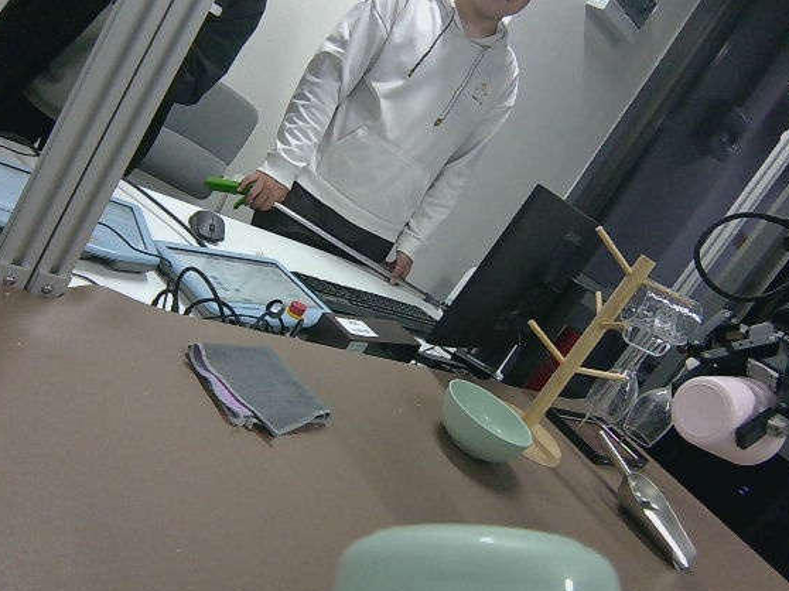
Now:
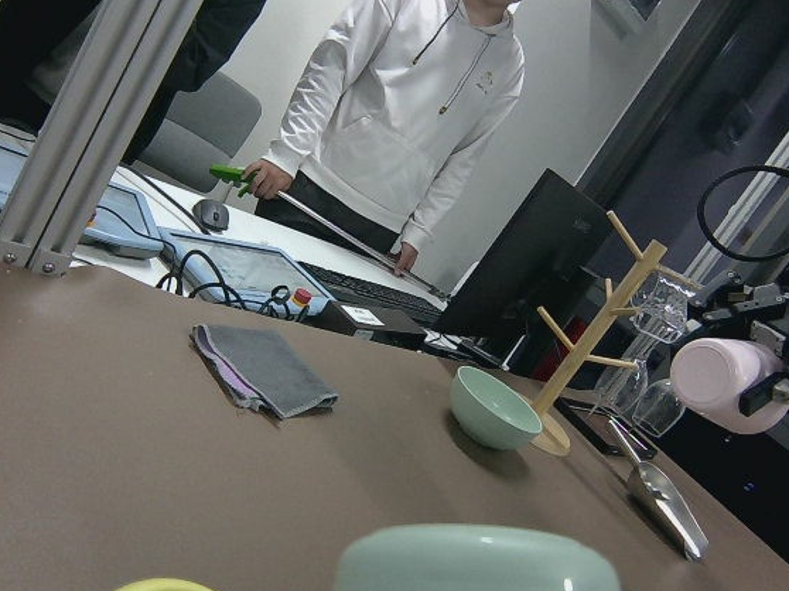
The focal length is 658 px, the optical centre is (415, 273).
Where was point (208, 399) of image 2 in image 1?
[203, 417]
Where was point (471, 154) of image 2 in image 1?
[466, 164]
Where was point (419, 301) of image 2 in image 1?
[413, 310]
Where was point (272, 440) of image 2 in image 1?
[266, 457]
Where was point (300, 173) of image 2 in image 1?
[296, 184]
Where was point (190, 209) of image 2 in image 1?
[186, 221]
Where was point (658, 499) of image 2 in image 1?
[647, 509]
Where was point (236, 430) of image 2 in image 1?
[231, 448]
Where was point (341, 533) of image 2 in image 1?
[332, 550]
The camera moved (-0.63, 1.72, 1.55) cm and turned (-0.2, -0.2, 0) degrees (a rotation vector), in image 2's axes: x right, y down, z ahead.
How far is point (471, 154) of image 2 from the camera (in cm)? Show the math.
In image 1: (466, 164)
Lens distortion: small
With the camera's turn undone = (466, 164) rotated by (0.2, 0.2, 0) degrees = (468, 162)
Shift in y = 162 − 154 = 8 px, too small to triangulate
Depth by eye ≈ 183.0 cm
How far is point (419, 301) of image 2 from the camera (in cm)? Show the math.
In image 1: (413, 310)
Lens distortion: small
With the camera's turn undone = (413, 310) rotated by (0.2, 0.2, 0) degrees = (415, 308)
Shift in y = 308 − 301 = 7 px, too small to triangulate
Depth by eye ≈ 161.9 cm
